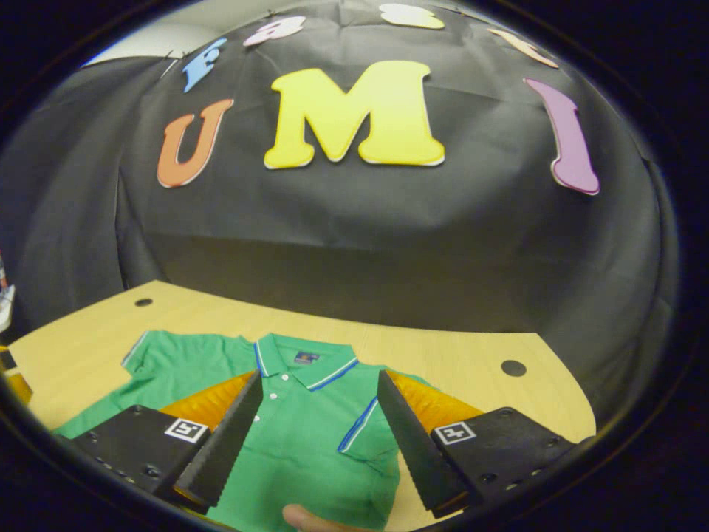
depth from camera for the collar @ (303, 365)
Give it in mm. Answer: 323
which is deeper pixel (411, 428) or pixel (373, 301) Answer: pixel (373, 301)
Please report the distance between the lens and pixel (269, 270). Give it in mm. Answer: 474
